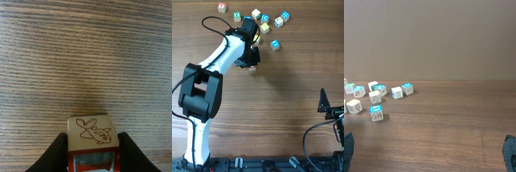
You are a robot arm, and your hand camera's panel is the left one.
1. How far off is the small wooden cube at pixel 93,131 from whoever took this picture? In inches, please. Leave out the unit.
3.7
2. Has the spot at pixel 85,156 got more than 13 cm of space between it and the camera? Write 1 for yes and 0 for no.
0
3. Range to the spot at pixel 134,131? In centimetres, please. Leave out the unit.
12.0
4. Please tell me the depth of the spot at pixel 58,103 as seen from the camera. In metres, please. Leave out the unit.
0.104
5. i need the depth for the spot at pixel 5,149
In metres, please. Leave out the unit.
0.113
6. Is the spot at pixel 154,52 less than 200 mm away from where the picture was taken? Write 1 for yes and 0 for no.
1
